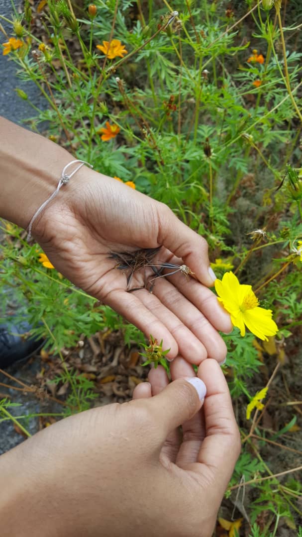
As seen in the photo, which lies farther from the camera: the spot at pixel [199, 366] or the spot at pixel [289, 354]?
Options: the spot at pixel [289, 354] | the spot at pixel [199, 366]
the spot at pixel [289, 354]
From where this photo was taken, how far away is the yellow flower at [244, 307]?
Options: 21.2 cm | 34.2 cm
34.2 cm
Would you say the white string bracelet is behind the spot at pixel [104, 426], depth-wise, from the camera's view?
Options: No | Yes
Yes
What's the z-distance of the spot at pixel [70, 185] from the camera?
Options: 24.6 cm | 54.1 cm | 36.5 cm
36.5 cm
